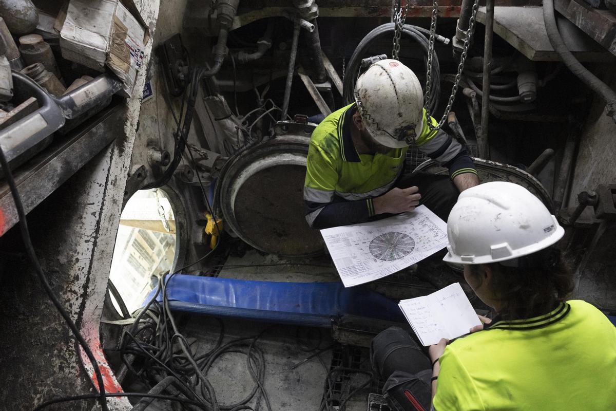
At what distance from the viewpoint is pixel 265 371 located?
286 centimetres

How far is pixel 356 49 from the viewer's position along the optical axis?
3.09 metres

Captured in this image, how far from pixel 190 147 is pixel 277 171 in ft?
2.71

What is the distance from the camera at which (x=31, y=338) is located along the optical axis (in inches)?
57.9

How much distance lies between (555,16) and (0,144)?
3329 millimetres

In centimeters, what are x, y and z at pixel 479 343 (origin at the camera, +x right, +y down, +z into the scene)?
(56, 45, 125)

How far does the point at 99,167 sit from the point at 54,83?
35cm

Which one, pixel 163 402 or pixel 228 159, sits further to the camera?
pixel 228 159

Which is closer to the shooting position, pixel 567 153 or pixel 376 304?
pixel 376 304

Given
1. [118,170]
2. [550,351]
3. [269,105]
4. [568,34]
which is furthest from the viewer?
[269,105]

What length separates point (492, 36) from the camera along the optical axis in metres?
2.60

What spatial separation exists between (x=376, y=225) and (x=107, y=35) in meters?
1.70

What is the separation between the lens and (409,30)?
3.04 m

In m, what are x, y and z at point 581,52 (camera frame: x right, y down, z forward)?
(1.81, -1.02, 2.53)

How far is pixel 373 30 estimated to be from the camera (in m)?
2.98

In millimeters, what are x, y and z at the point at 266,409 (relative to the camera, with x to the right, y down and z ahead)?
(-289, 1428, 2674)

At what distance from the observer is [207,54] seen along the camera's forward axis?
144 inches

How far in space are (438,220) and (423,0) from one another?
2.26 meters

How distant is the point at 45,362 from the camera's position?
146 cm

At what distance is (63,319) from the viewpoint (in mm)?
1499

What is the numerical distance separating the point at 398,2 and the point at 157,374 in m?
2.79

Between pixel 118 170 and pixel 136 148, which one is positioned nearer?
pixel 118 170

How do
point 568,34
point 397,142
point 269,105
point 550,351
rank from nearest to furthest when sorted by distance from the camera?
point 550,351 → point 397,142 → point 568,34 → point 269,105
